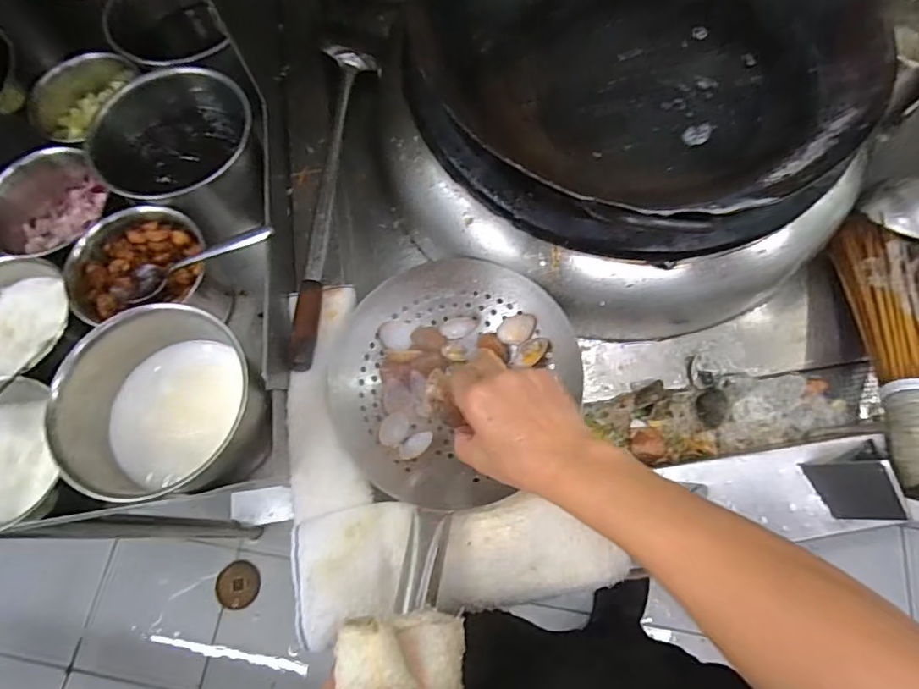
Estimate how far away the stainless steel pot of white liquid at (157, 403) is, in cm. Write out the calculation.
Opposite edges: (46, 406), (269, 406)
Physical span ≈ 19.7 cm
Apparent span = 269 - 46 = 223 px
Focal length ≈ 520 px
Distance from the camera = focal length × physical span / apparent span = 520 × 19.7 / 223 = 45.9 cm
